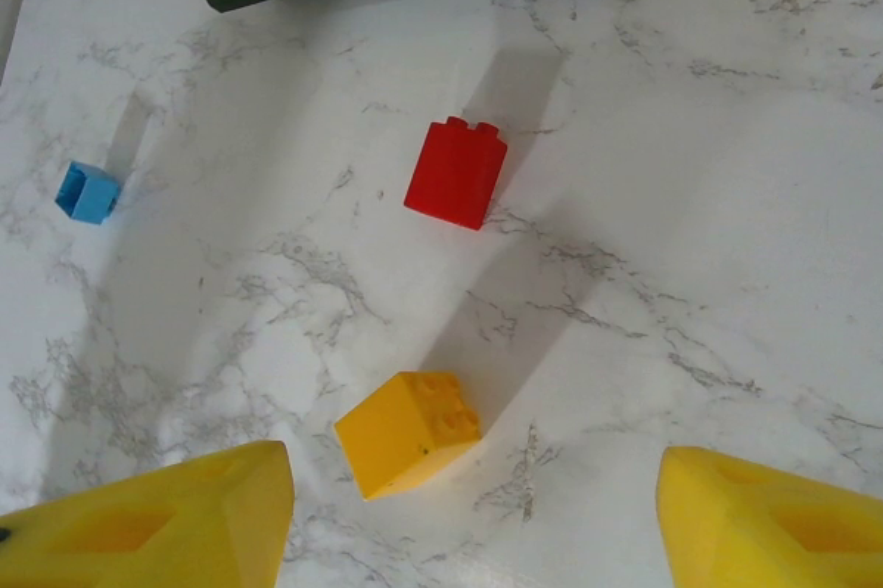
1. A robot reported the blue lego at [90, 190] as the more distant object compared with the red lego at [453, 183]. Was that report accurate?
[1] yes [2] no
[1]
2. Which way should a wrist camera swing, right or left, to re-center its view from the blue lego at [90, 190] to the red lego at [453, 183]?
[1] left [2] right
[2]
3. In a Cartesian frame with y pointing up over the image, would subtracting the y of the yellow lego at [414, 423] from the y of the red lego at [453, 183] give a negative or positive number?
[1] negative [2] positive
[2]
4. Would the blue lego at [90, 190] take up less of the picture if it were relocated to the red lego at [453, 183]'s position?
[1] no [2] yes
[1]
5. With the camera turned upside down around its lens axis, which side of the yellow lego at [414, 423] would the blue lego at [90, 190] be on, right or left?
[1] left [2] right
[2]
